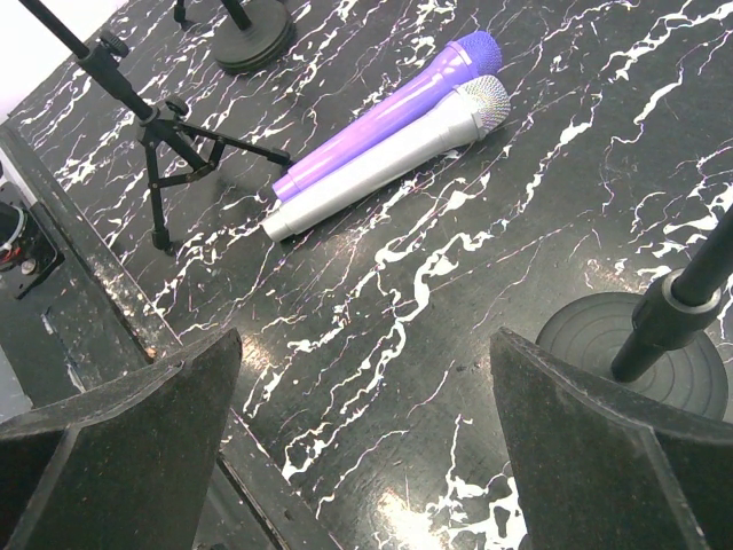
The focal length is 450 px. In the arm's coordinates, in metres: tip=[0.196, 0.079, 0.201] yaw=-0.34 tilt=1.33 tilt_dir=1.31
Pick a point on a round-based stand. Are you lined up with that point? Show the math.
Round-based stand: at (596, 338)
Where the gripper would land, going straight down: (446, 421)
Error right in the picture ~ 0.103 m
Error up in the picture ~ 0.044 m
Picture right, in the arm's axes = (cos(yaw), sin(yaw)) = (cos(-0.34), sin(-0.34)) = (0.943, -0.333)
Picture up, in the arm's axes = (-sin(yaw), cos(yaw)) = (0.333, 0.943)
Move = error right * picture right + error up * picture up = 0.103 * (0.943, -0.333) + 0.044 * (0.333, 0.943) = (0.112, 0.007) m
Goal = tip + move = (0.196, 0.079) + (0.112, 0.007) = (0.308, 0.086) m
Distance to move = sqrt(0.112**2 + 0.007**2) = 0.112 m
Lined up (within 0.02 m)? 0.112 >= 0.02, so no
